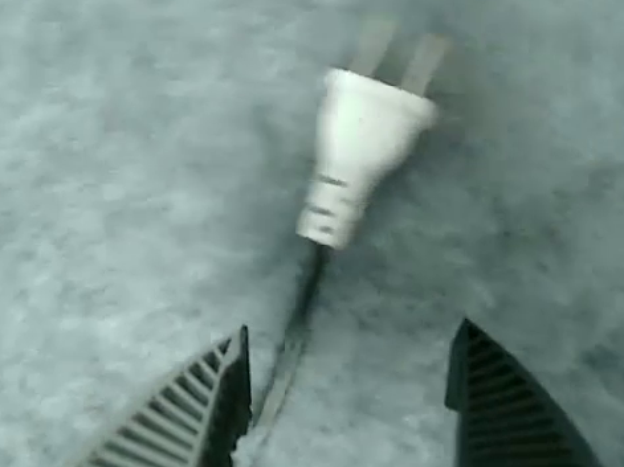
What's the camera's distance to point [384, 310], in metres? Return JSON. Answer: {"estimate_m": 0.145}
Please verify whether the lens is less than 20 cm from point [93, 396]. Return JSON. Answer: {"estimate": true}
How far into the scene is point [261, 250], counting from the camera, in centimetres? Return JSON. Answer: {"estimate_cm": 15.1}
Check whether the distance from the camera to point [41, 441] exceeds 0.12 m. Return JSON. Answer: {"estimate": true}
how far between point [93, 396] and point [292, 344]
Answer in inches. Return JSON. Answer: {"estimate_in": 2.2}
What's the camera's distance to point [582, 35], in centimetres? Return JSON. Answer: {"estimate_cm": 13.7}
